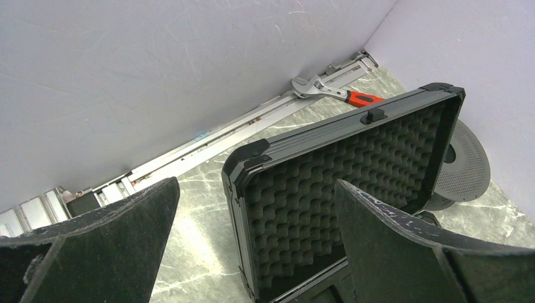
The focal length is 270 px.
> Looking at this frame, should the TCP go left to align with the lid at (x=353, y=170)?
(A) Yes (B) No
B
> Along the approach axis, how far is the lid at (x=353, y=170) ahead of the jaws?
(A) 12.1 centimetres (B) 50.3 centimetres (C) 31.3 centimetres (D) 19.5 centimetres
A
